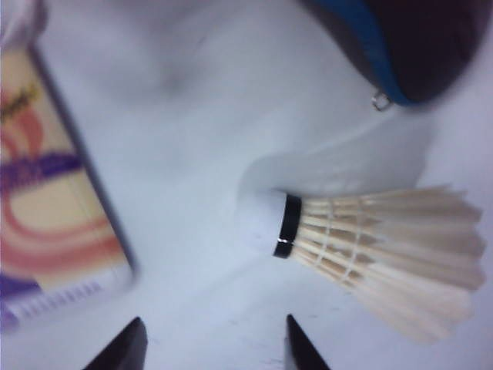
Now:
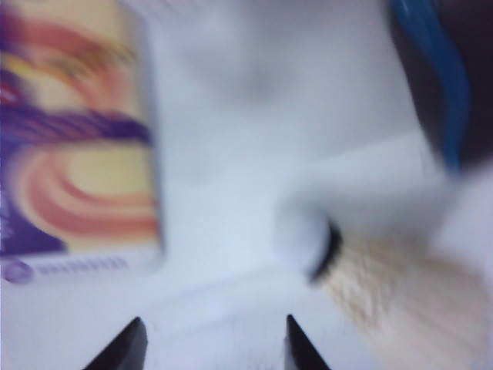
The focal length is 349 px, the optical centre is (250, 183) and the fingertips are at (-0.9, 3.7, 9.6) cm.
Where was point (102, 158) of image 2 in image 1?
[39, 197]
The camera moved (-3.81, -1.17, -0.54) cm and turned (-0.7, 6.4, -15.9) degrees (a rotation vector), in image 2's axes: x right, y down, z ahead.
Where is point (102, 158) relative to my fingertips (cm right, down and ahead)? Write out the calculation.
In image 1: (39, 197)
Lens distortion: small
Without the rotation = (39, 197) rotated by (0.7, -6.4, 15.9) degrees = (-13, 125)
Parallax in x = -13 − 102 = -115 px
Pixels from centre = -13 − 250 = -263 px
Depth = (focal length × move right − pixels from centre × move ahead) ÷ parallax = (349 × (-3.81) − (-263) × (-0.54)) ÷ (-115) = (-1329.69 − 142.02) ÷ (-115) = -1471.71 ÷ (-115) = 12.8 cm
Right of the camera = (x − centre x) × depth ÷ focal length = (102 − 250) × 12.8 ÷ 349 = -5.4 cm
Down from the camera = (y − centre y) × depth ÷ focal length = (158 − 183) × 12.8 ÷ 349 = -0.9 cm
From the fingertips = (right, down, depth) − fingertips = (-5.4, -0.9, 12.8) − (-0.9, 3.7, 9.6) = (-4.5, -4.6, 3.2) cm
Between the fingers? no
